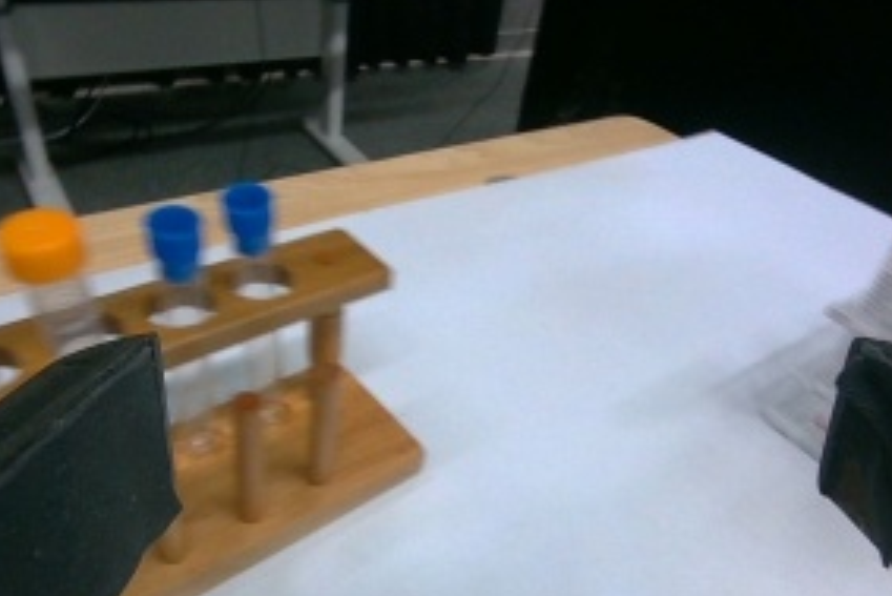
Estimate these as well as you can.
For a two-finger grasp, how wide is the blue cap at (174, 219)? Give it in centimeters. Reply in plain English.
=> A gripper closing on the blue cap at (174, 219) needs an opening of about 1.4 cm.
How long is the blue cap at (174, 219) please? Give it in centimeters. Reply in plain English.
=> The longest side of the blue cap at (174, 219) is approximately 2.2 cm.
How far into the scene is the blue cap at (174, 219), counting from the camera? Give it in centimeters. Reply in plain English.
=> The estimated depth of the blue cap at (174, 219) from the camera is 19.7 cm.
